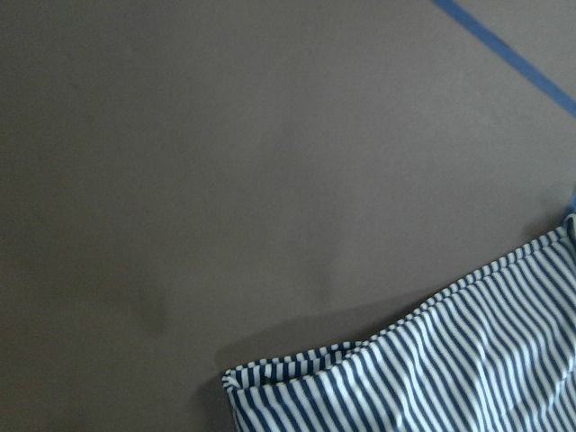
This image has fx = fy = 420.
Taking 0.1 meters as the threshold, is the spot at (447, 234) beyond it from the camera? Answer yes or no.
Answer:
Yes
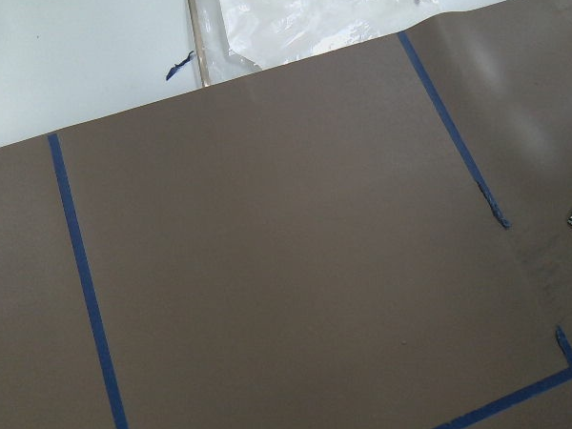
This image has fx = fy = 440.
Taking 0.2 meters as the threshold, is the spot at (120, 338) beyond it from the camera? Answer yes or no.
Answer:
Yes
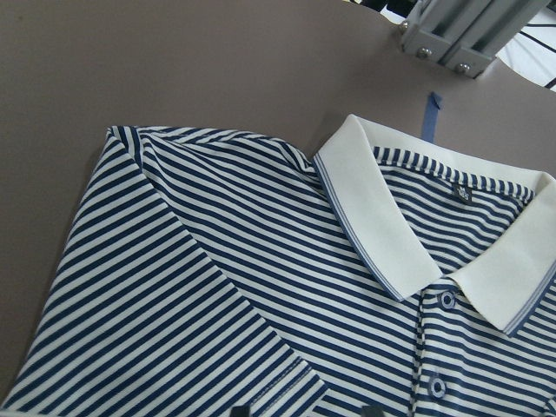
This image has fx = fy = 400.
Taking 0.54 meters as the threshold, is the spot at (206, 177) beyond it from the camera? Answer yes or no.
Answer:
No
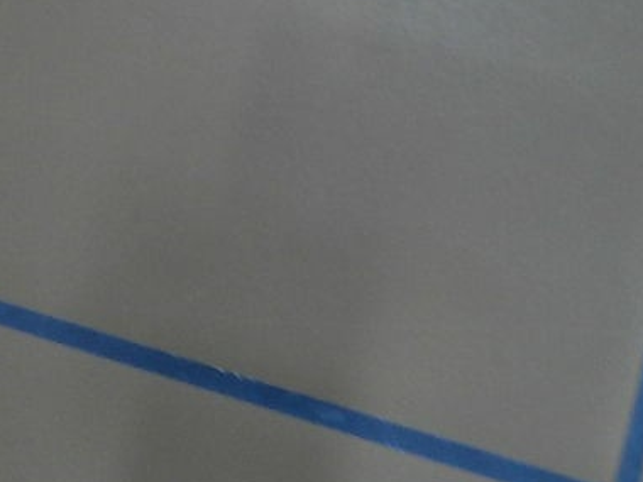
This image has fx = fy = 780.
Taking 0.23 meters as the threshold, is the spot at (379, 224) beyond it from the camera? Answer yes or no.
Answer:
Yes
